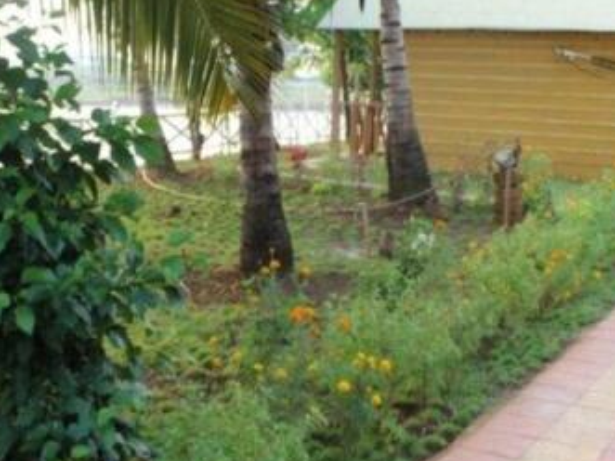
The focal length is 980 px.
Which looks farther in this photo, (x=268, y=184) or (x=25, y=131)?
(x=268, y=184)

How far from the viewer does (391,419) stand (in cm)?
449

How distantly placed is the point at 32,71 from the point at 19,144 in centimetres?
28

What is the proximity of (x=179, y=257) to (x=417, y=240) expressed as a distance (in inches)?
184

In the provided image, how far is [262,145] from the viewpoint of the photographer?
7530 mm

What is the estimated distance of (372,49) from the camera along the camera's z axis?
17973mm

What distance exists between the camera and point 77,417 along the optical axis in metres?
3.08

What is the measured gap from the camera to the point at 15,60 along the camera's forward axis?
10.1 feet

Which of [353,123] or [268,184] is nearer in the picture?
[268,184]

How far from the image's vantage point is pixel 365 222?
9007 mm

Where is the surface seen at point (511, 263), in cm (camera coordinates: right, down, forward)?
(131, 21, 645)

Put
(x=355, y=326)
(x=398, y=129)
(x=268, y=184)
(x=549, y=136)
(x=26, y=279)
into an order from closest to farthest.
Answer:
(x=26, y=279), (x=355, y=326), (x=268, y=184), (x=398, y=129), (x=549, y=136)

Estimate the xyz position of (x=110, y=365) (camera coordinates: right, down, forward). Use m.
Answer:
(-0.68, 0.46, 3.33)

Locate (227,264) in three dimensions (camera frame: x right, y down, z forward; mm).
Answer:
(-688, 295, 8405)

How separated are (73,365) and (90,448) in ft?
1.15

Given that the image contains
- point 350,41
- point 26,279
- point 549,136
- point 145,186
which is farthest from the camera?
point 350,41

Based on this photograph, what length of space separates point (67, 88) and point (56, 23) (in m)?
0.52

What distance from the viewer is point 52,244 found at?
3.00 metres

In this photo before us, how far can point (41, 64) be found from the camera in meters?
3.08

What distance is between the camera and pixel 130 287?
125 inches

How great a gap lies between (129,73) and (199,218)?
320 inches

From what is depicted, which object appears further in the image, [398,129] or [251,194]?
[398,129]

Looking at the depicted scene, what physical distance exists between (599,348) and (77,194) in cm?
413
